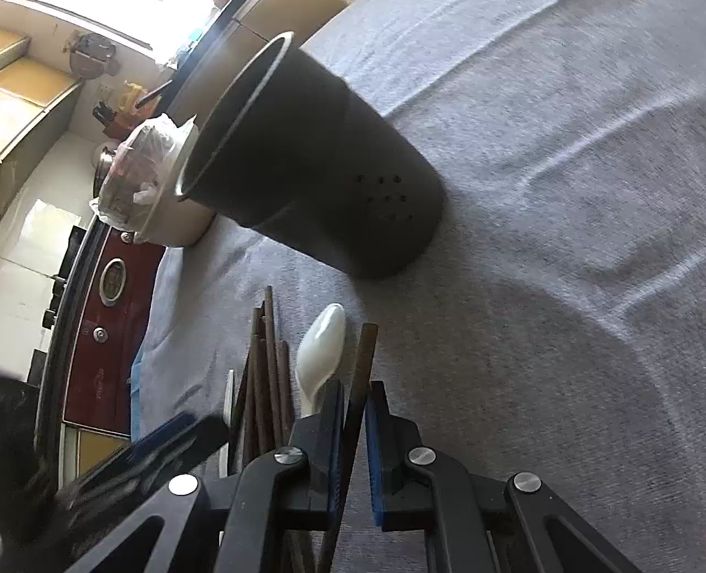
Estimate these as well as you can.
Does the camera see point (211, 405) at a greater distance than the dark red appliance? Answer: nope
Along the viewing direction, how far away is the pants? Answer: I don't see the pants anywhere in the frame.
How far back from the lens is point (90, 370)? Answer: ~17.2 in
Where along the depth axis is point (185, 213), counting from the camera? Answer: ~14.8 in
